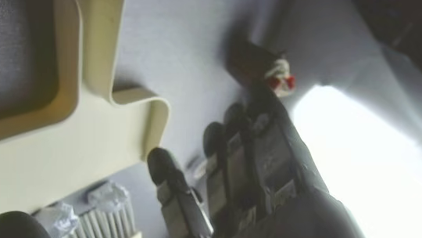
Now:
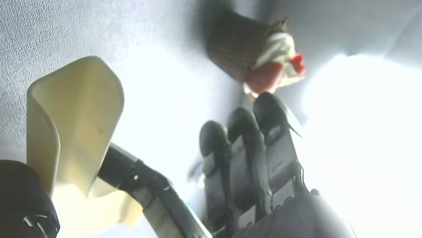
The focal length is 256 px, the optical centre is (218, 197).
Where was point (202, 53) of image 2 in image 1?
[223, 65]
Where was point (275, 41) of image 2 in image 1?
[277, 64]
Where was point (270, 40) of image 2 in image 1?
[274, 63]
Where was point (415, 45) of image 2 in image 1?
[366, 83]
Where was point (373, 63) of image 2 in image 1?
[338, 92]
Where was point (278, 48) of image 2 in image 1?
[279, 69]
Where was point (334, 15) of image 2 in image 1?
[314, 56]
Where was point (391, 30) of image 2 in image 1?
[352, 71]
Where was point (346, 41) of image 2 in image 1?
[321, 74]
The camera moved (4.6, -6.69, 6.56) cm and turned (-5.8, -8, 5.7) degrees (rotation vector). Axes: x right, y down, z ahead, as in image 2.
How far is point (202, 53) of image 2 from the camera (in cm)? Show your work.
Match in image 1: (223, 65)
Lens distortion: small
Corrected for the turn = (223, 65) rotated by (5.8, 8, -5.7) degrees = (245, 27)
Parallax in x = 245 - 202 = 43 px
Pixels from centre = 245 - 218 = 27 px
Depth = (focal length × move right - pixels from centre × move ahead) / parallax = (256 × 4.6 - 27 × 6.56) / 43 = (1177.6 - 177.12) / 43 = 1000.48 / 43 = 23.3 cm
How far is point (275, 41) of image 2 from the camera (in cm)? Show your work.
Match in image 1: (277, 64)
Lens distortion: small
Corrected for the turn = (277, 64) rotated by (5.8, 8, -5.7) degrees = (305, 15)
Parallax in x = 305 - 275 = 30 px
Pixels from centre = 305 - 218 = 87 px
Depth = (focal length × move right - pixels from centre × move ahead) / parallax = (256 × 4.6 - 87 × 6.56) / 30 = (1177.6 - 570.72) / 30 = 606.88 / 30 = 20.2 cm
